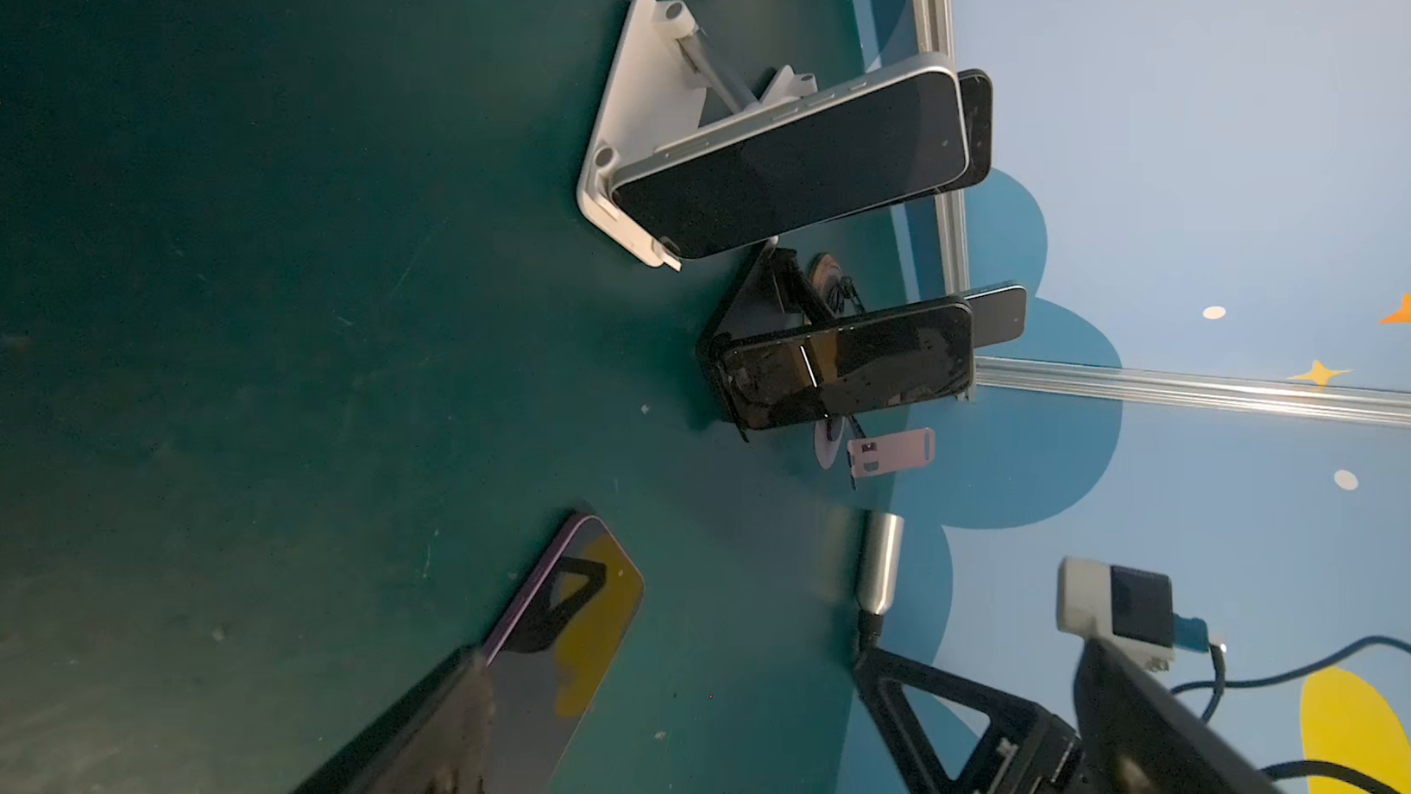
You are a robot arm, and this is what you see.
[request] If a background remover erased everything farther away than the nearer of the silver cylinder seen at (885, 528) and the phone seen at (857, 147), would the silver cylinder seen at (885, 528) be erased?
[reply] yes
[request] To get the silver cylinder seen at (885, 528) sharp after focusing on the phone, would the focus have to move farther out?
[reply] yes
